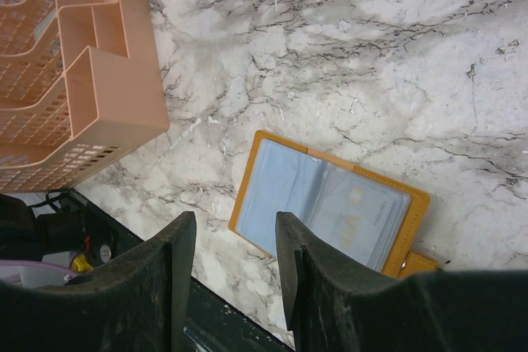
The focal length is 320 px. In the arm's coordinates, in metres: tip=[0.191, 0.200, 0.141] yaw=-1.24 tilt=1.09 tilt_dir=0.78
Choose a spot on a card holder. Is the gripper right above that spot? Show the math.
Card holder: pixel (326, 202)
Where the gripper would land: (339, 207)
Gap right in the image ≈ -0.010 m
Gap up in the image ≈ 0.004 m
Image right, in the arm's axes = (cos(yaw), sin(yaw)) = (cos(-1.24), sin(-1.24)) = (0.325, -0.946)
Image up, in the arm's axes = (-sin(yaw), cos(yaw)) = (0.946, 0.325)
Move = gap right × image right + gap up × image up = -0.010 × (0.325, -0.946) + 0.004 × (0.946, 0.325) = (0.001, 0.011) m
New position = tip + move = (0.191, 0.200) + (0.001, 0.011) = (0.192, 0.211) m
Distance to move = √(0.001² + 0.011²) = 0.011 m
Lined up (within 0.02 m)? 0.011 < 0.02, so yes
